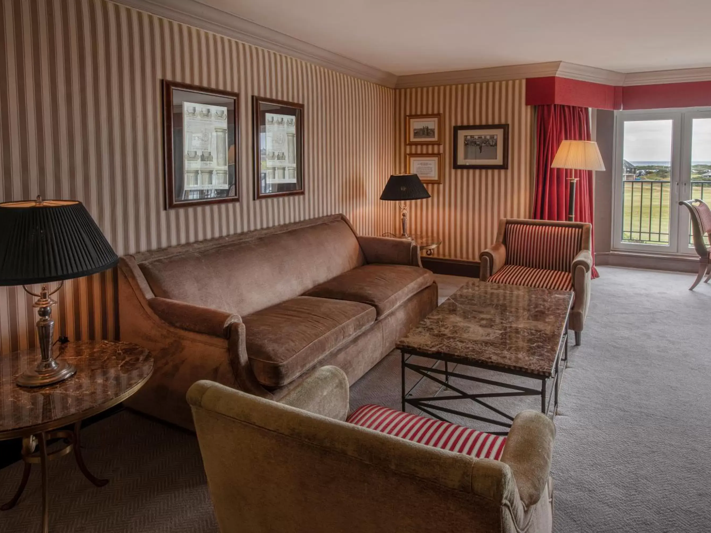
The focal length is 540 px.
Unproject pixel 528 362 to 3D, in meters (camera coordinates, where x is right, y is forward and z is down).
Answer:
(0.80, 2.48, 0.44)

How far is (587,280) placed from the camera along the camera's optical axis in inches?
161

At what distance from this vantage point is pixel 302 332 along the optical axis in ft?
9.81

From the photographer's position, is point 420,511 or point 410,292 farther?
point 410,292

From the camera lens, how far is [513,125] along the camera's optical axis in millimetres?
5853

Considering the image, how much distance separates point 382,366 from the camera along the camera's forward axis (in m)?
3.75

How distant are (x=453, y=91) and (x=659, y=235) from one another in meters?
3.25

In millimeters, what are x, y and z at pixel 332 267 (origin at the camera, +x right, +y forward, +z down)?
(-188, 4428, 6)

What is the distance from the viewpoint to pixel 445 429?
200 cm

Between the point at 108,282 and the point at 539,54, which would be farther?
the point at 539,54

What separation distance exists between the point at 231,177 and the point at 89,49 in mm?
1234

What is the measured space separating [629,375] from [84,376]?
10.3ft

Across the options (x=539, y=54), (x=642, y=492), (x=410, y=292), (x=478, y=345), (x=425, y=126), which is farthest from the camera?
(x=425, y=126)

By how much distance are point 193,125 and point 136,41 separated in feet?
1.92

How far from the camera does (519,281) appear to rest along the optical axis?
4.40m

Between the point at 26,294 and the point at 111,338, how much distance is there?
0.55 meters

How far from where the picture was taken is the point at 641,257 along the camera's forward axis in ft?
22.3

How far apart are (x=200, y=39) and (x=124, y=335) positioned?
6.37ft

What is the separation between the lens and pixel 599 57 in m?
5.16

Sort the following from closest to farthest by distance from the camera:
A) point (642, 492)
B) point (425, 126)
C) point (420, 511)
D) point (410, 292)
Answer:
point (420, 511) < point (642, 492) < point (410, 292) < point (425, 126)

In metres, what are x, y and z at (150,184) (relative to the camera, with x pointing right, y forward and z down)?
(-1.23, 3.29, -0.49)

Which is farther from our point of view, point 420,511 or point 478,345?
point 478,345

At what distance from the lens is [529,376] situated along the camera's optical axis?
2.43 meters
